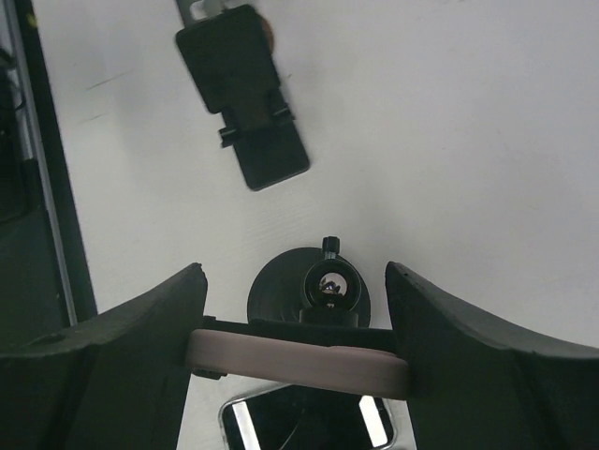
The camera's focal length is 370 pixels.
[request] does the phone @ 314,418 exceed 80cm in distance from the camera
Answer yes or no.
[reply] no
[request] does point 473,75 exceed 80cm in distance from the camera
Answer yes or no.
[reply] no
[request] does point 102,89 exceed 100cm in distance from the camera
Answer yes or no.
[reply] no
[request] does point 166,60 exceed 18cm in distance from the camera
Answer yes or no.
[reply] yes
[request] does point 342,394 exceed 40cm in distance from the camera
Answer yes or no.
[reply] no
[request] does point 554,87 exceed 20cm in distance from the camera
Answer yes or no.
[reply] yes
[request] Depth to point 64,226, please. In cm, please.
[reply] approx. 39.8cm
[request] Measure how far point 554,87 and the phone @ 314,418 are from each other. In cm, please.
[reply] approx. 39.8cm
